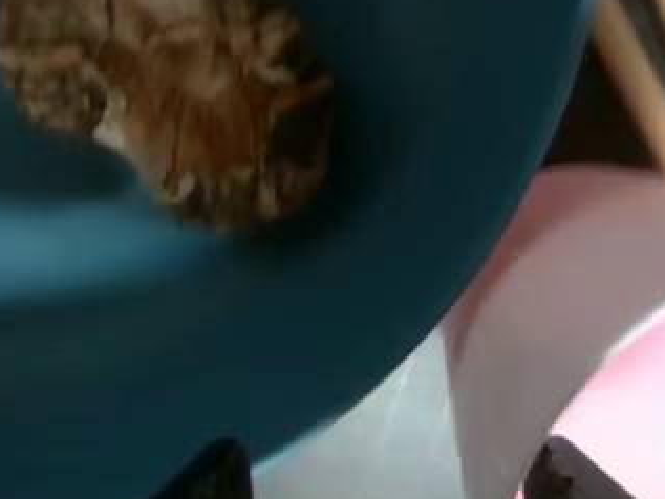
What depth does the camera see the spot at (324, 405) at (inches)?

4.1 inches.

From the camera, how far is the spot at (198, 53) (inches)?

4.5 inches.

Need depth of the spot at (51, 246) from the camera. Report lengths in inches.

5.7 inches.

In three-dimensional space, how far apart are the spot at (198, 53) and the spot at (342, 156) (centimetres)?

3.3 centimetres.

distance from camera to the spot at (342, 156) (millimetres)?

132 millimetres.

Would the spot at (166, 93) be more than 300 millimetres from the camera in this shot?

No.

